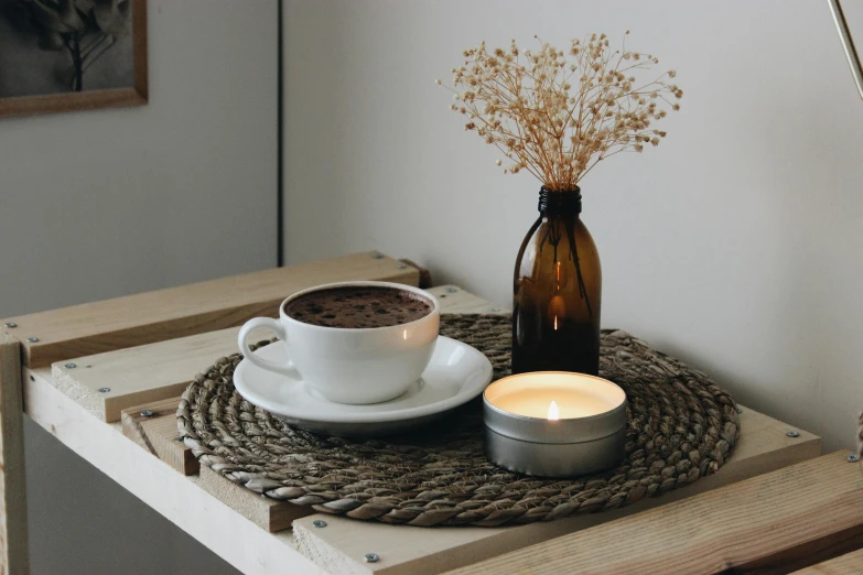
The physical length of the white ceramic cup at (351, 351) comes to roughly 0.113 metres.
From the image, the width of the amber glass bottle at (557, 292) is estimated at 0.054 metres.
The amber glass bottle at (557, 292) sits 1.050 metres from the camera.
